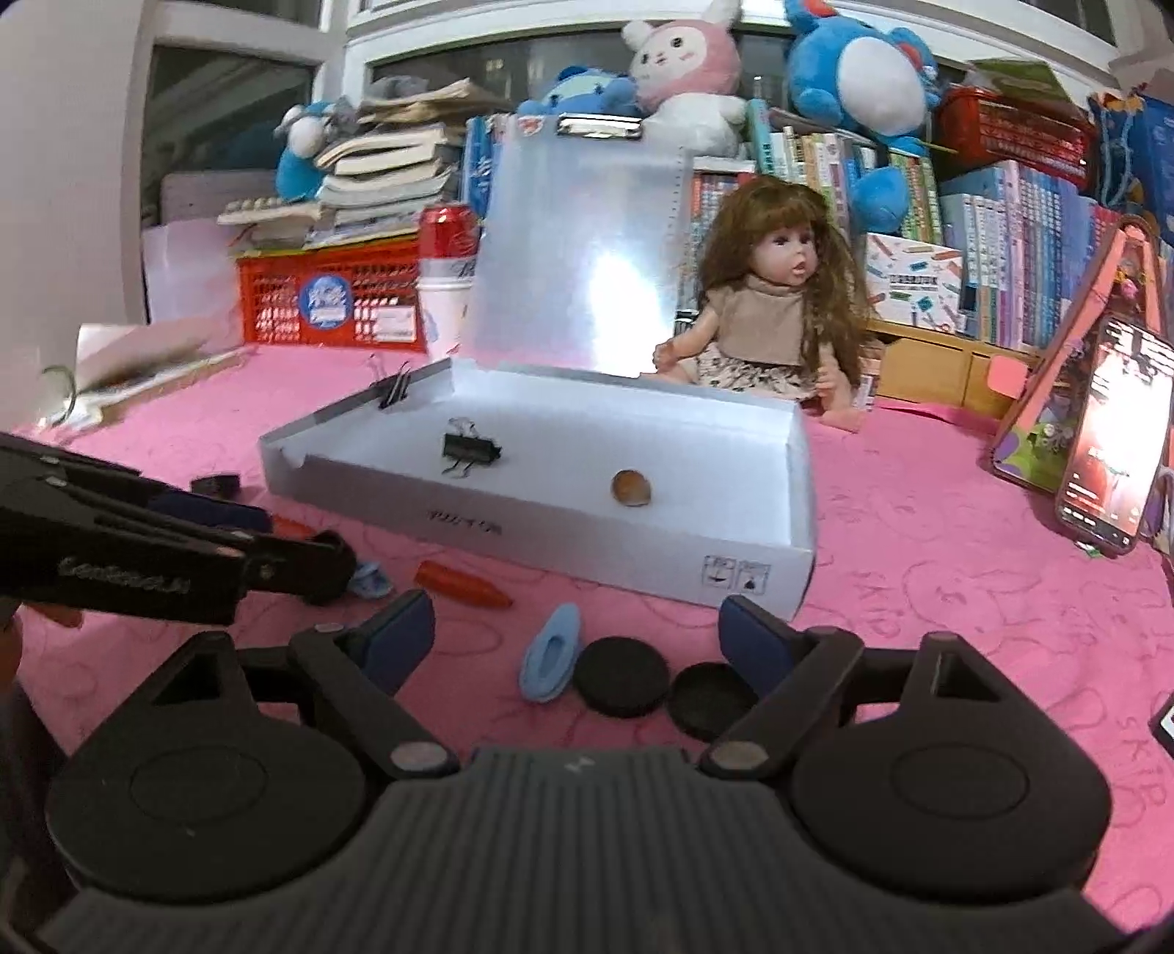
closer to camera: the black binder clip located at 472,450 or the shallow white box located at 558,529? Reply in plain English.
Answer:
Of the black binder clip located at 472,450 and the shallow white box located at 558,529, the shallower in depth is the shallow white box.
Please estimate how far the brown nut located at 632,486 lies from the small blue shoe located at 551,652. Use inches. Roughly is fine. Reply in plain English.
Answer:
The segment joining the brown nut located at 632,486 and the small blue shoe located at 551,652 has a length of 5 in.
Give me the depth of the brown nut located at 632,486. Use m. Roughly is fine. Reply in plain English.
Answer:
The distance from the camera to the brown nut located at 632,486 is 0.30 m.
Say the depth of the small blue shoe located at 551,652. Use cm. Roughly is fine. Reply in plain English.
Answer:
The small blue shoe located at 551,652 appears at a camera distance of 18 cm.
